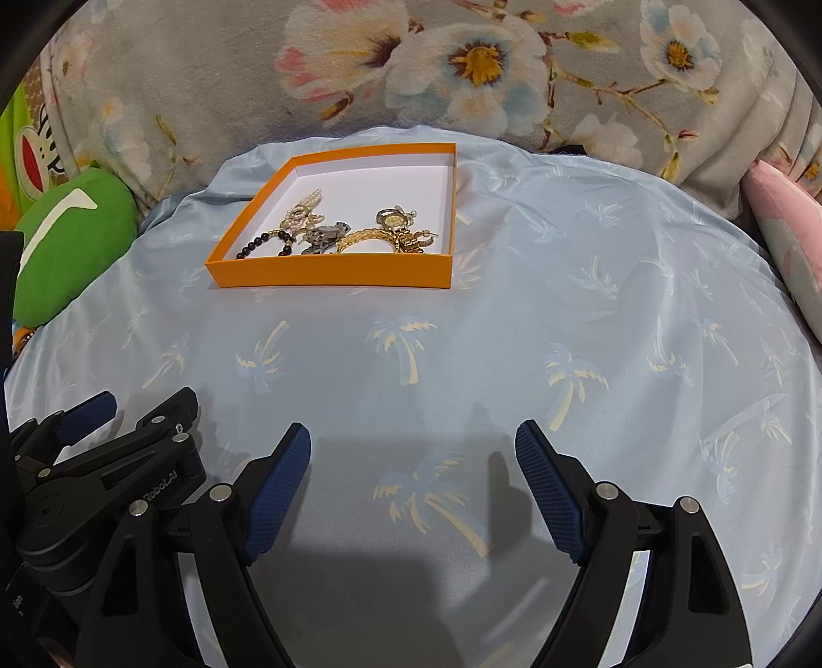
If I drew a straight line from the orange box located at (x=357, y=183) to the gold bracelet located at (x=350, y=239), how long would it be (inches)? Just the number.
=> 4.5
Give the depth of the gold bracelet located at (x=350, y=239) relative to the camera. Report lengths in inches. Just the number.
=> 10.0
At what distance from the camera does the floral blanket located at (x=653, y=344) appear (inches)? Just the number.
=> 6.5
